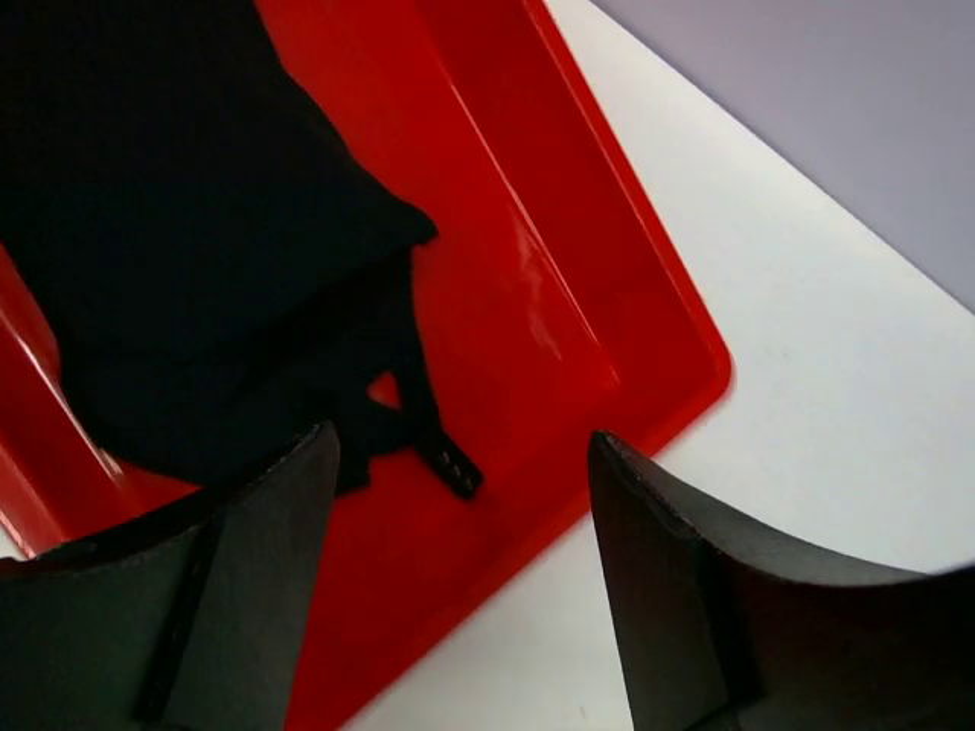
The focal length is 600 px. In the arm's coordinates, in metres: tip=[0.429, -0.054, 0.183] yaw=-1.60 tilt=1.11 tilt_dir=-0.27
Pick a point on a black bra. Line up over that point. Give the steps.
Black bra: pixel (200, 229)
Where the gripper would land: (330, 454)
Offset right in the image: about -0.068 m
Offset up in the image: about 0.093 m
Image right, in the arm's axes = (cos(yaw), sin(yaw)) = (cos(-1.60), sin(-1.60)) = (-0.029, -1.000)
Image up, in the arm's axes = (-sin(yaw), cos(yaw)) = (1.000, -0.029)
Move = offset right * image right + offset up * image up = -0.068 * (-0.029, -1.000) + 0.093 * (1.000, -0.029) = (0.095, 0.065) m
New position = tip + move = (0.429, -0.054) + (0.095, 0.065) = (0.524, 0.011) m
Distance to move = sqrt(0.095^2 + 0.065^2) = 0.115 m
Lined up before moving (within 0.02 m)? 0.115 >= 0.02, so no
